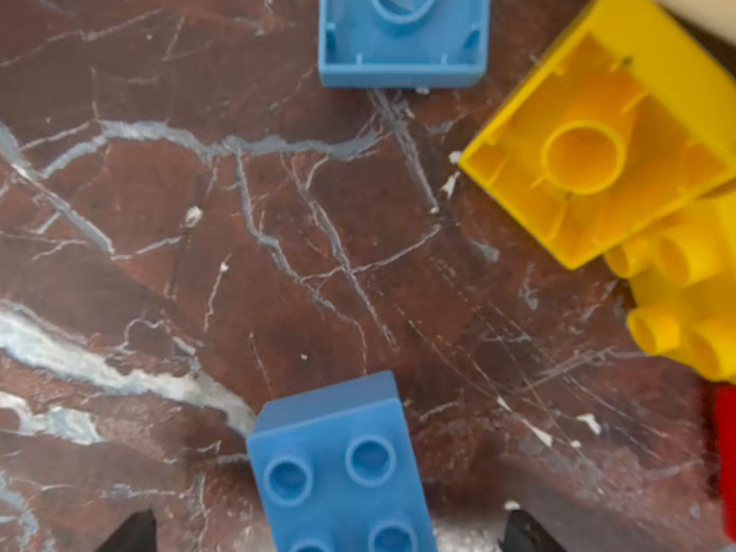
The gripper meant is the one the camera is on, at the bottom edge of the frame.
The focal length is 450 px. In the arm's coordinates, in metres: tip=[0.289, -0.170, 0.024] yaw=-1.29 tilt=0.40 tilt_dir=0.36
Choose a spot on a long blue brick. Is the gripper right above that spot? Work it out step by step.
Long blue brick: pixel (355, 530)
Going straight down, the gripper lands at: (326, 536)
Gap right in the image ~ 0.006 m
Gap up in the image ~ 0.007 m
Image right, in the arm's axes = (cos(yaw), sin(yaw)) = (cos(-1.29), sin(-1.29)) = (0.277, -0.961)
Image up, in the arm's axes = (-sin(yaw), cos(yaw)) = (0.961, 0.277)
Move = gap right * image right + gap up * image up = 0.006 * (0.277, -0.961) + 0.007 * (0.961, 0.277) = (0.008, -0.004) m
Goal = tip + move = (0.289, -0.170) + (0.008, -0.004) = (0.297, -0.174) m
Length of the move = sqrt(0.008**2 + (-0.004)**2) = 0.009 m
Lined up (within 0.02 m)? 0.009 < 0.02, so yes
